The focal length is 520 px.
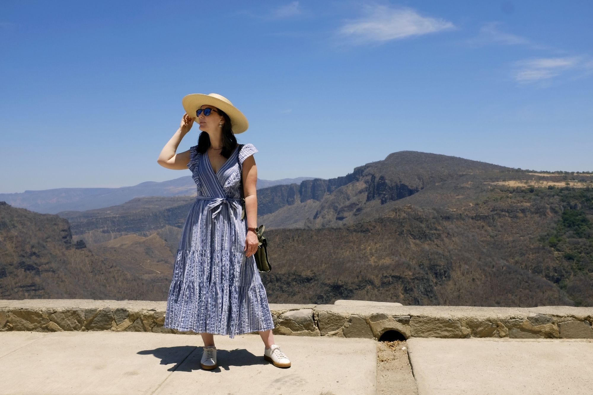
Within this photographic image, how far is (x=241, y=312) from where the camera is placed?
3.42m

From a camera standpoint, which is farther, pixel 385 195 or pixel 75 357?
pixel 385 195

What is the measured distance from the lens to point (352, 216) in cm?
6775

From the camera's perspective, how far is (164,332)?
4.31m

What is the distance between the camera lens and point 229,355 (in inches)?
147

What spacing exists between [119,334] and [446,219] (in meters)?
37.8

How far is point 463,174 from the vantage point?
193ft

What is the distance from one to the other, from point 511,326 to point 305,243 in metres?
33.1

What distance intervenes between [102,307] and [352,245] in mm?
31725

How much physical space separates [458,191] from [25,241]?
40.6m

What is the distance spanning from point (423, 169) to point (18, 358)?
64.6m

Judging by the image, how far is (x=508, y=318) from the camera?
3.97m

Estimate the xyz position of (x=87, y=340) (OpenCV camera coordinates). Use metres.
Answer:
(-1.65, 1.13, 4.11)

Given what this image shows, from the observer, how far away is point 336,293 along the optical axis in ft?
100

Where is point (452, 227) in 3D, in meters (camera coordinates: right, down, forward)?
(11.86, 2.25, 39.59)

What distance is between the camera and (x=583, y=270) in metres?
34.5

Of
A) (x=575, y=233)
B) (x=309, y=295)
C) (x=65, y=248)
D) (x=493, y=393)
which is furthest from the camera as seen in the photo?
(x=65, y=248)

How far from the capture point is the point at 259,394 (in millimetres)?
3014

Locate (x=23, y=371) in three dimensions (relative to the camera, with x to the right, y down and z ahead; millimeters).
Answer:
(-1801, 1150, 3449)

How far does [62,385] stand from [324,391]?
1.61m

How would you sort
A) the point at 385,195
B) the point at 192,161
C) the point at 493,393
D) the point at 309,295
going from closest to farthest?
the point at 493,393 < the point at 192,161 < the point at 309,295 < the point at 385,195

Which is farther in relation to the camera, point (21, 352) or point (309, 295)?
point (309, 295)

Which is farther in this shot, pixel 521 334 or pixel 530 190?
pixel 530 190
